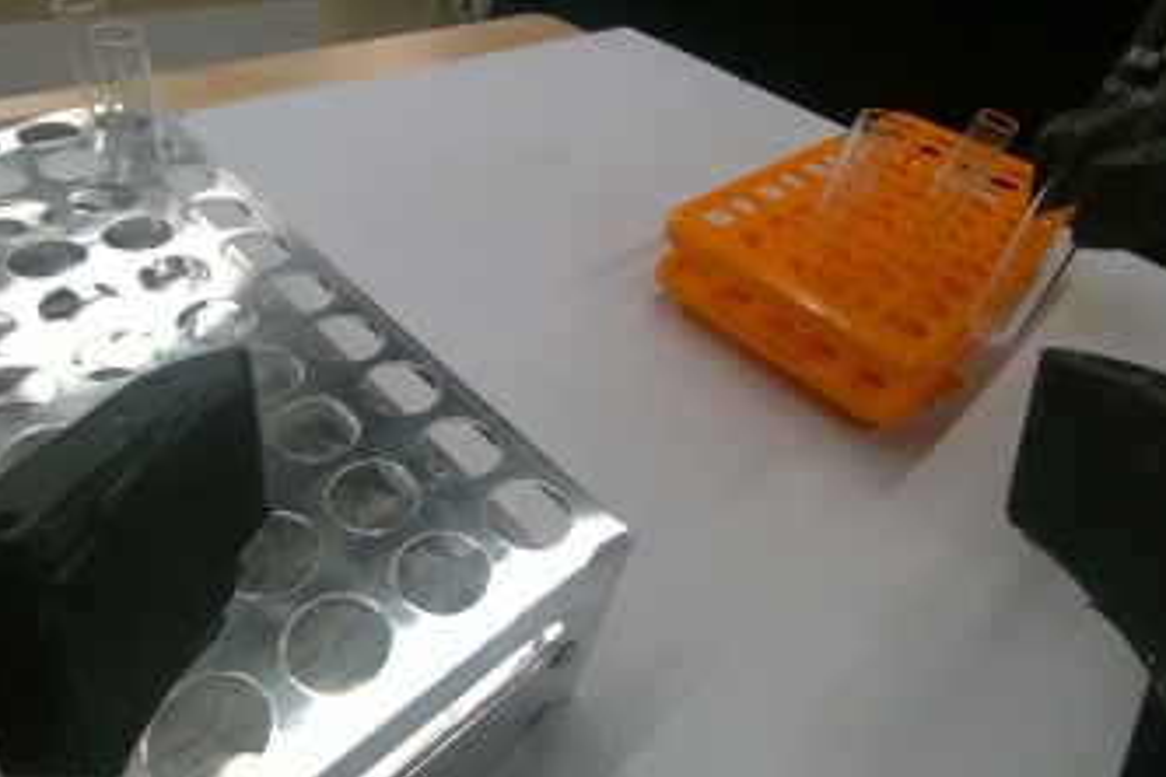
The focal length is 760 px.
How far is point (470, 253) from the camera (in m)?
0.366
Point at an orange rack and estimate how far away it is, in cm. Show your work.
Pixel: (852, 316)
Edges: (705, 193), (974, 303)
Apparent size = sqrt((974 - 705)**2 + (303 - 193)**2) = 291 px
Real size ~ 12.0 cm
Distance = focal length * real size / apparent size = 760 * 12.0 / 291 = 31.3 cm
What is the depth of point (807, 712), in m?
0.218
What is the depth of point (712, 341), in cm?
34.2
